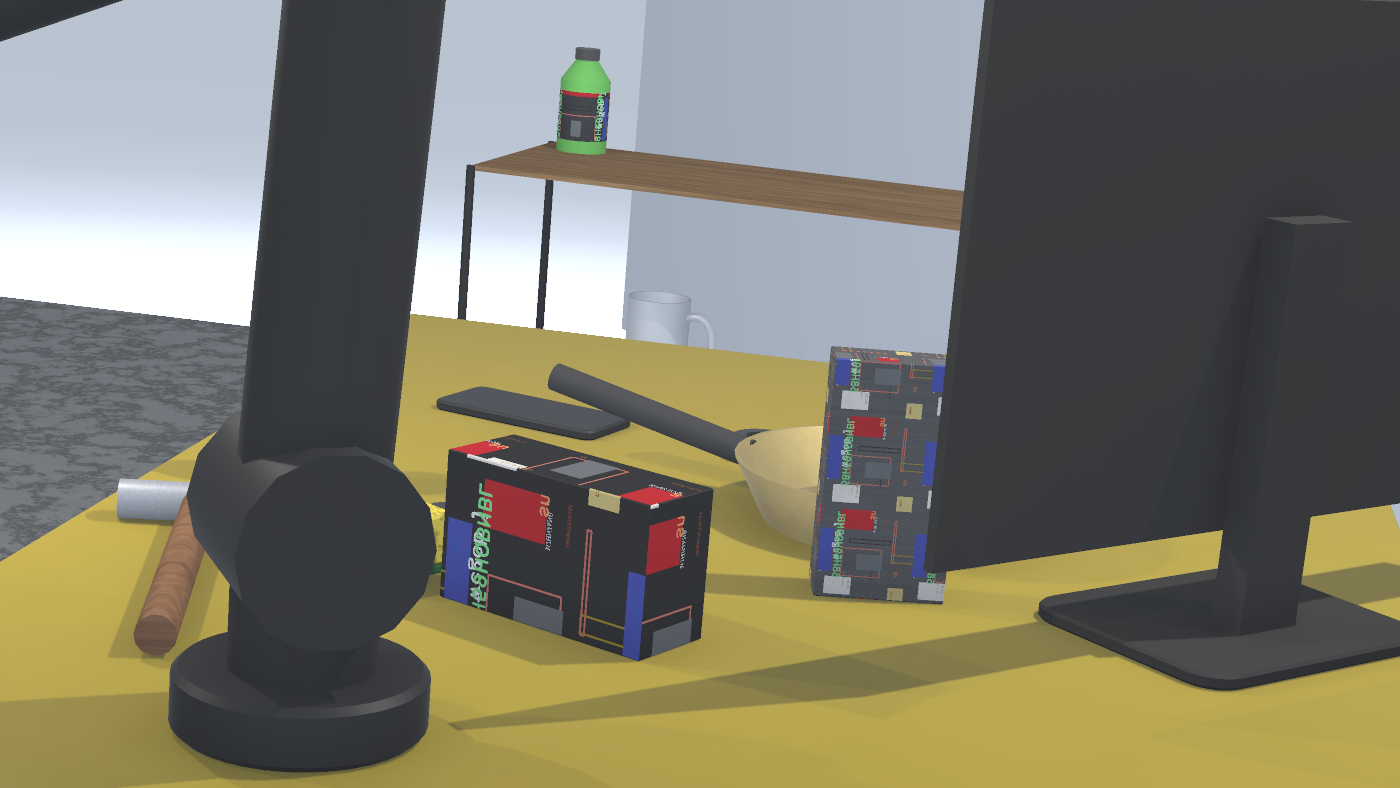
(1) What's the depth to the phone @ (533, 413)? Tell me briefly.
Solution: The distance between the lens and the phone @ (533, 413) is 2.0 meters.
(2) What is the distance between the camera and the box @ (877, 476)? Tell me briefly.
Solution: The depth of the box @ (877, 476) is 1.6 meters.
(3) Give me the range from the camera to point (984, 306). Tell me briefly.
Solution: Seen from the camera, point (984, 306) lies at a depth of 1.4 meters.
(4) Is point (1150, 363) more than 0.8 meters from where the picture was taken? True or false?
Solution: true
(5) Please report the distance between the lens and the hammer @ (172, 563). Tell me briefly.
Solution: From the viewpoint of this photo, the hammer @ (172, 563) is 1.5 meters away.
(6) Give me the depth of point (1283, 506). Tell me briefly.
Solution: The camera is separated from point (1283, 506) by 1.6 meters.
